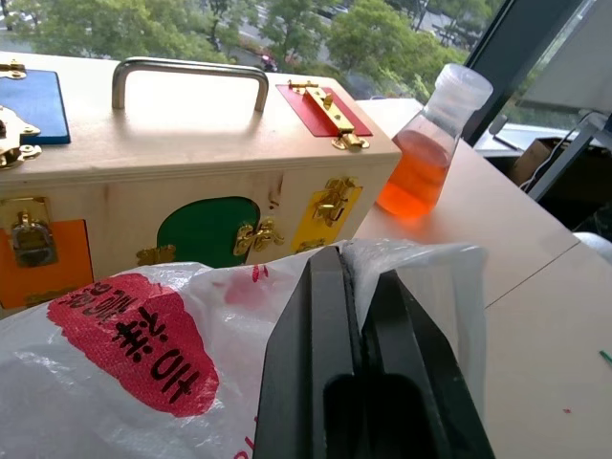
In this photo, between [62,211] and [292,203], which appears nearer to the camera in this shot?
[62,211]

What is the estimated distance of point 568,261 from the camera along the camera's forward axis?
464 millimetres

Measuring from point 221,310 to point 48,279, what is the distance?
11.4cm

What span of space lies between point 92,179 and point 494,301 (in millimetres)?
365

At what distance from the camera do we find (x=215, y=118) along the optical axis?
21.3 centimetres

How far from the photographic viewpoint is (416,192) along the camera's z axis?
1.311 ft

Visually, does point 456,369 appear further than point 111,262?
No

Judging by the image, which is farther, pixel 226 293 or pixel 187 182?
pixel 187 182

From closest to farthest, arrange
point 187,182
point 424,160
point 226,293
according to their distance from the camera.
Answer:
point 226,293 < point 187,182 < point 424,160

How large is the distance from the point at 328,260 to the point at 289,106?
18.6cm

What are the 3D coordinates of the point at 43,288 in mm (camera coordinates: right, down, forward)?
(-131, 29, 188)

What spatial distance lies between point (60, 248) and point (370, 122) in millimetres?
206

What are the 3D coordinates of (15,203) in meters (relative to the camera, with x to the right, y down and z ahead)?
(-0.116, -0.011, 0.150)

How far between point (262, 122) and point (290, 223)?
0.069 m

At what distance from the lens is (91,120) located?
17.8cm

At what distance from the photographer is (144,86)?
0.690ft

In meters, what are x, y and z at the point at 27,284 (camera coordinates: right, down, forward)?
(-0.134, 0.026, 0.181)

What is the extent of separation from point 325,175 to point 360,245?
0.498ft

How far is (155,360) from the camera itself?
11.0 centimetres

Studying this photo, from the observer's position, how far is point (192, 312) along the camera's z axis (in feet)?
0.410

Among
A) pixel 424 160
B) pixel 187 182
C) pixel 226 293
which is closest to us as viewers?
pixel 226 293

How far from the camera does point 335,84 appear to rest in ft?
0.974

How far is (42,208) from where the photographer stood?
0.518 ft
